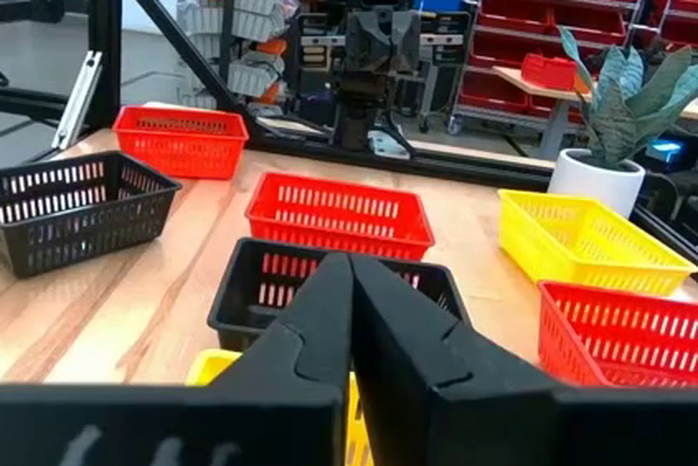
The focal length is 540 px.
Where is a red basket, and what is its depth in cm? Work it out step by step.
Location: (187, 141)
Edge pixels: (120, 139), (243, 146)
Size in the image = √((243 - 120)² + (146 - 139)²) = 123 px
Actual size ≈ 13.7 cm
Distance = focal length · actual size / size in the image = 540 · 13.7 / 123 = 60.1 cm
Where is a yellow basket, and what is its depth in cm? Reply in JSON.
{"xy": [558, 247], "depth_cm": 43.8}
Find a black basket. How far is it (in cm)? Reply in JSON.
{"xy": [33, 197], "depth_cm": 47.2}
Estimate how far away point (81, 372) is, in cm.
31.6
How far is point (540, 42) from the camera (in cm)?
409.2
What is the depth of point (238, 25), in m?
2.909
